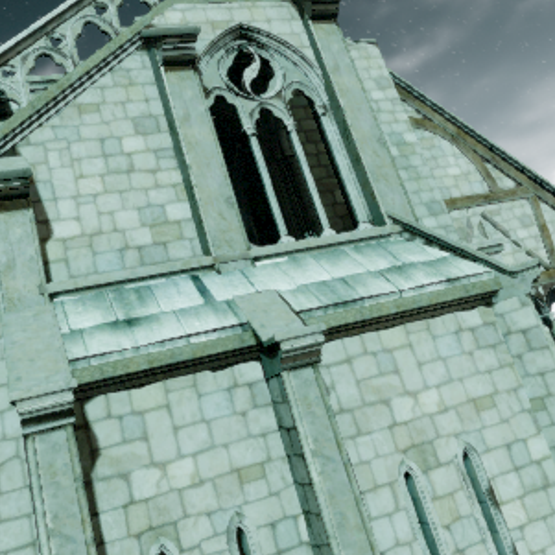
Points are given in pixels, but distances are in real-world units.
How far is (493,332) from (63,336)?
640cm

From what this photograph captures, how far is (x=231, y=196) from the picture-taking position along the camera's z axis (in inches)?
370

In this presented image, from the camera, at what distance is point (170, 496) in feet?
23.5

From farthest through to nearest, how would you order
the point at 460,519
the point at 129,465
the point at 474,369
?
1. the point at 474,369
2. the point at 460,519
3. the point at 129,465

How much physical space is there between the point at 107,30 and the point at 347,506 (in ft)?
27.8

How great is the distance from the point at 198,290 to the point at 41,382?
265cm

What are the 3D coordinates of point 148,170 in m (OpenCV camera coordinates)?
(-2.17, -1.79, 9.50)

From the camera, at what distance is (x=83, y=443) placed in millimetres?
6956

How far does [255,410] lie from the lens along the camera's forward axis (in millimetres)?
7860

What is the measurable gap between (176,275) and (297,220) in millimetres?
5130

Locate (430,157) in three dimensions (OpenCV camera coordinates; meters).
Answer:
(3.97, -3.25, 16.14)

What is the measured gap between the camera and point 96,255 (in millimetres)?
8731

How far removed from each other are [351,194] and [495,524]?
548 cm

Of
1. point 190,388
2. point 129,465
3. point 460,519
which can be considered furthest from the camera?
point 460,519

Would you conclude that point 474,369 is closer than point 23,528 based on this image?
No

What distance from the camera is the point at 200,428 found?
753 centimetres

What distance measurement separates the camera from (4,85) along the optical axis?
29.3 ft

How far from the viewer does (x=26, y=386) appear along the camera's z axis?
6.49 metres

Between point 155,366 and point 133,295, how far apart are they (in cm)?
130

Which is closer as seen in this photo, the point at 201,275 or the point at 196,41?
the point at 201,275

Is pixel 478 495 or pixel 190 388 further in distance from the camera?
pixel 478 495

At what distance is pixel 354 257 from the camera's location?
9.67 metres

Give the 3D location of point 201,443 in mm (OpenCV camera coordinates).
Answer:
(-982, 2044, 7480)
